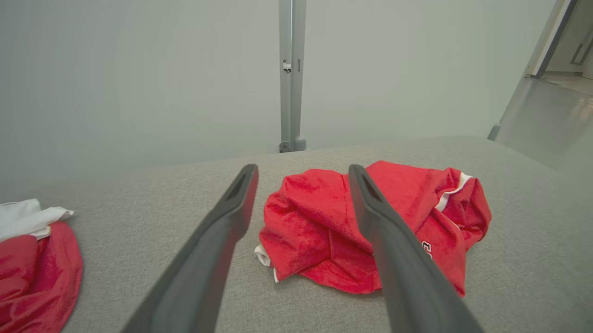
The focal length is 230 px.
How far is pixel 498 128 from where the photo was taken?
1.007 m

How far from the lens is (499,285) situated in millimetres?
240

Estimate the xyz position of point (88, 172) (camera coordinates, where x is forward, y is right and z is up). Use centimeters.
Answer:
(66.2, -62.6, -4.2)

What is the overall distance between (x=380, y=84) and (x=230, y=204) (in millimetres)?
807

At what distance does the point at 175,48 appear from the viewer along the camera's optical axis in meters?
0.564

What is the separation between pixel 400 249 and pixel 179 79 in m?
0.681

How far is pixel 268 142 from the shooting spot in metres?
0.773

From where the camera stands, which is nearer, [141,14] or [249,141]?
[141,14]

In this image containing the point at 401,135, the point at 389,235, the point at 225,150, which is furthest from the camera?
the point at 401,135

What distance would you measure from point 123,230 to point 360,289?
0.974 feet

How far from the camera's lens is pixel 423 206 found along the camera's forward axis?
0.794 ft

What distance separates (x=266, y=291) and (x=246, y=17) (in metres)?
0.608

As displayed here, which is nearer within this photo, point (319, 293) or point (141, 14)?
point (319, 293)

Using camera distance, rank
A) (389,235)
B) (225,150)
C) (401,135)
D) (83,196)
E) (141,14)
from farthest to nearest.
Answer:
1. (401,135)
2. (225,150)
3. (141,14)
4. (83,196)
5. (389,235)

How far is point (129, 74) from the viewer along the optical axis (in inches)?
22.31

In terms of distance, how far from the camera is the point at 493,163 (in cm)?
46.4

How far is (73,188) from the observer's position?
364 mm

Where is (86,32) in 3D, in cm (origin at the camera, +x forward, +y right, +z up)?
(49.9, -48.5, 29.3)

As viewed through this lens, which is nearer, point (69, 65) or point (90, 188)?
point (90, 188)

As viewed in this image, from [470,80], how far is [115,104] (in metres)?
1.200

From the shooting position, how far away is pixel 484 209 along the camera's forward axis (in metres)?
0.255

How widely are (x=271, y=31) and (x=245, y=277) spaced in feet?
1.937

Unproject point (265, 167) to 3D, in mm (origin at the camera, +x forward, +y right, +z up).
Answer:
(422, -57, -15)
